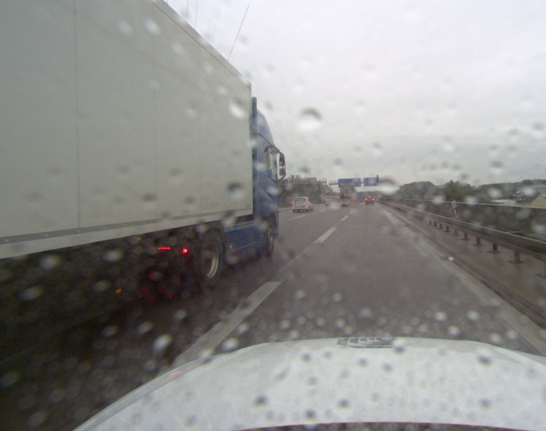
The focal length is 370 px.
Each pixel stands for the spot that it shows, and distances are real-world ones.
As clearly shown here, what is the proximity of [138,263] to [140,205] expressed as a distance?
28.2 inches

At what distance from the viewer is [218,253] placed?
270 inches

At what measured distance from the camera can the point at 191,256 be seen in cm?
604

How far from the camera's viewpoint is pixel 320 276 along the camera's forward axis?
7430 mm

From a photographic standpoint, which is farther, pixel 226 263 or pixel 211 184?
pixel 226 263

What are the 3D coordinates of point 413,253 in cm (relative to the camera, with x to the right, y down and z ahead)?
(377, 101, 949)

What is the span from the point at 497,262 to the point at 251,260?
5.33 metres

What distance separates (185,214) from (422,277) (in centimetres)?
423

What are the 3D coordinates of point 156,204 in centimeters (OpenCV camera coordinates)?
(-128, -14, 481)

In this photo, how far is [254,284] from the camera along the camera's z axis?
7.02 metres

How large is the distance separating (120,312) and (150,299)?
0.84m

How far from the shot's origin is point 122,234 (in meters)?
4.35

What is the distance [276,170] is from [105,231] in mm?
6177

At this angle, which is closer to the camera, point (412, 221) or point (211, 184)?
point (211, 184)

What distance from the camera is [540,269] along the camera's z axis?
5822 millimetres

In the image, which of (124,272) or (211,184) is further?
(211,184)

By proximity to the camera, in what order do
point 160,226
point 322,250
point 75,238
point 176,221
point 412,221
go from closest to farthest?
point 75,238, point 160,226, point 176,221, point 322,250, point 412,221

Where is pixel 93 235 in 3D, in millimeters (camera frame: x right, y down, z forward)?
(-1584, 171, 3965)

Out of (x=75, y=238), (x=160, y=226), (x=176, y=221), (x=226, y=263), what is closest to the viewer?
(x=75, y=238)

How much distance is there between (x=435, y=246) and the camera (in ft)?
35.2

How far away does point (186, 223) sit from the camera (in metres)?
5.71

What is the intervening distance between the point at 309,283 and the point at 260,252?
2.75m

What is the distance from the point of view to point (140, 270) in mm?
4244
